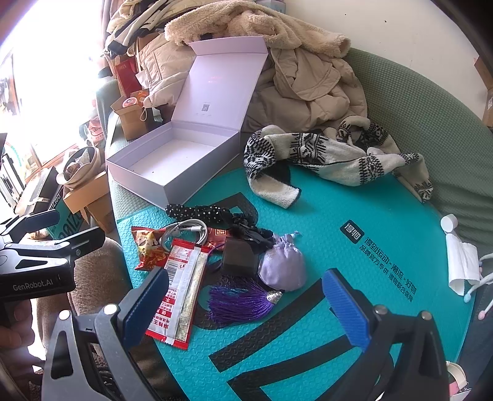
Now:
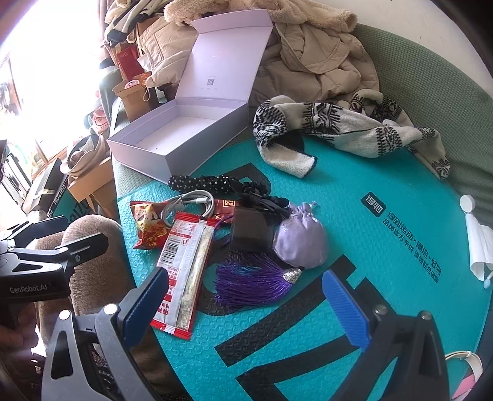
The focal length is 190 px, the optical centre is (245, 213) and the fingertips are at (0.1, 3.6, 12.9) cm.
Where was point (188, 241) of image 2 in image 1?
[185, 265]
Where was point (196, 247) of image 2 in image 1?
[192, 271]
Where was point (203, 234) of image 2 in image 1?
[198, 260]
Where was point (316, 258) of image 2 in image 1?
[295, 283]
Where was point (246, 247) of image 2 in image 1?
[234, 273]
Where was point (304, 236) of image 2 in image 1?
[285, 265]
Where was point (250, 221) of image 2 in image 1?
[239, 250]
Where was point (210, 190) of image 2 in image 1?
[204, 220]
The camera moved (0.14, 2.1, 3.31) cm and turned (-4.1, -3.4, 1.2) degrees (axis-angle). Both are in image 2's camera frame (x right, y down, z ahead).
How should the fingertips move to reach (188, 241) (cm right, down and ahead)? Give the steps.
In image 1: (185, 265)
Lens distortion: too large to triangulate
Estimated depth ≈ 20.6 cm
Right of the camera ≈ -6.4 cm
Down from the camera ≈ 3.1 cm
Offset = (right, down, depth) − fingertips = (-6.4, 3.1, 20.6) − (0.1, 3.6, 12.9) = (-6.5, -0.5, 7.7) cm
Would closing now pinch that exact spot? no
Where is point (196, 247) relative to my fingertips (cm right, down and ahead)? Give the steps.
In image 1: (192, 271)
Lens distortion: too large to triangulate
Estimated depth ≈ 20.2 cm
Right of the camera = (x − centre x) × depth ÷ focal length = (196 − 245) × 20.2 ÷ 190 = -5.2 cm
Down from the camera = (y − centre y) × depth ÷ focal length = (247 − 213) × 20.2 ÷ 190 = 3.6 cm
Offset = (right, down, depth) − fingertips = (-5.2, 3.6, 20.2) − (0.1, 3.6, 12.9) = (-5.3, 0.0, 7.3) cm
Would closing now pinch that exact spot? no
